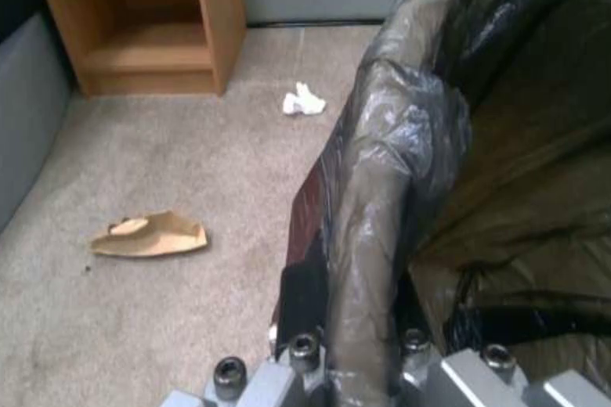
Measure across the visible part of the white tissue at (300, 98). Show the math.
True span ≈ 9.5 cm
Edges: (284, 98), (321, 98)
Span in pixels = 321 - 284 = 37 px
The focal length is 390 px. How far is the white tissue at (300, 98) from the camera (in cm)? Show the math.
Depth = focal length * true span / span in pixels = 390 * 9.5 / 37 = 100.1 cm
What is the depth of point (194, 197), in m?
0.844
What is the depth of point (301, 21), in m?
1.233
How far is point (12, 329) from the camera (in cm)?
66.6
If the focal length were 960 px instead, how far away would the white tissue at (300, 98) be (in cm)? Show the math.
Depth = focal length * true span / span in pixels = 960 * 9.5 / 37 = 246.5 cm
